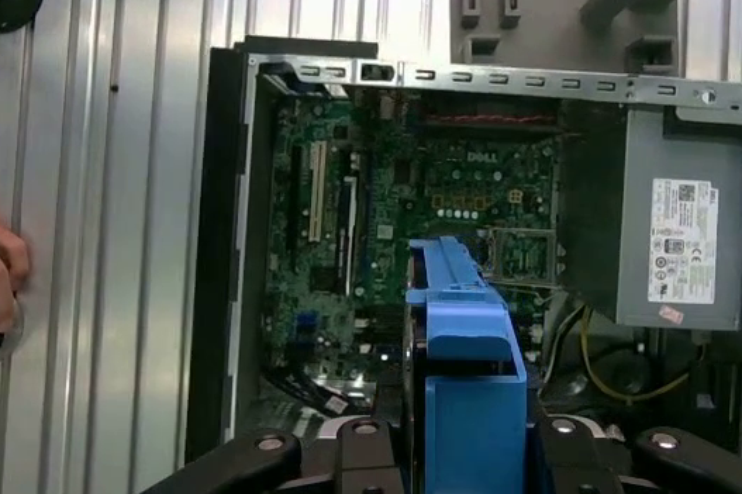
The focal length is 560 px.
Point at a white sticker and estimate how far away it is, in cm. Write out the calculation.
Location: (684, 204)
Opposite edges: (681, 303), (685, 181)
Size in pixels = sqrt((685 - 681)^2 + (303 - 181)^2) = 122 px
Physical size: about 7.7 cm
Distance = focal length * physical size / size in pixels = 560 * 7.7 / 122 = 35.3 cm
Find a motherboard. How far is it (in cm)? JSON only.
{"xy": [379, 172], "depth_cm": 48.9}
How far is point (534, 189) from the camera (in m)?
0.491
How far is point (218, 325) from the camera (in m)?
0.329
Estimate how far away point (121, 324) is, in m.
0.498
